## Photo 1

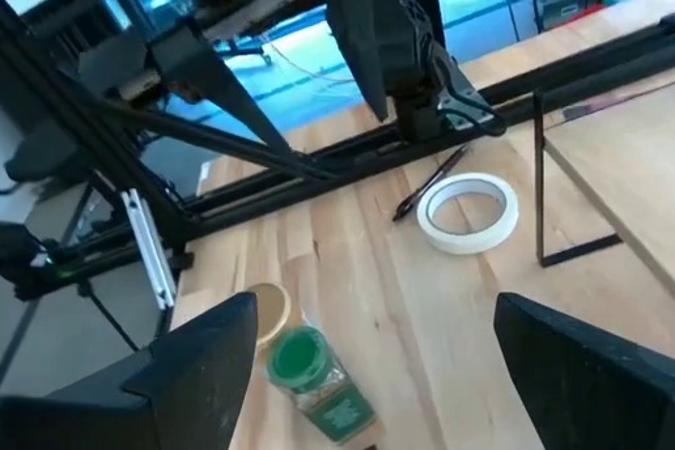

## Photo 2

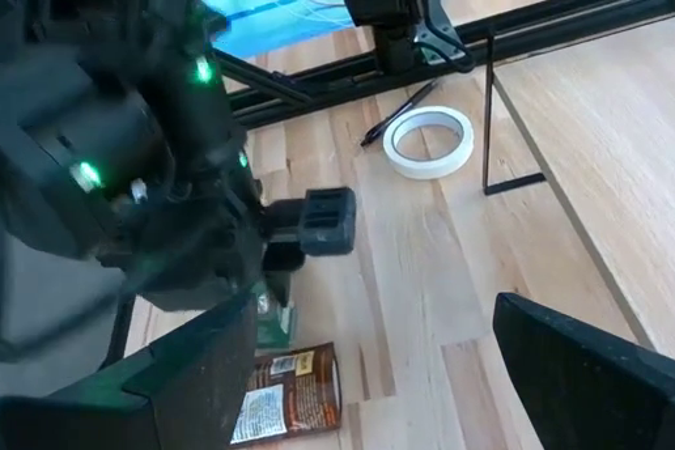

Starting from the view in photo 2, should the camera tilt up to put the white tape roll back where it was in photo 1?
Yes
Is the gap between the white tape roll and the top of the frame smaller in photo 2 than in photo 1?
Yes
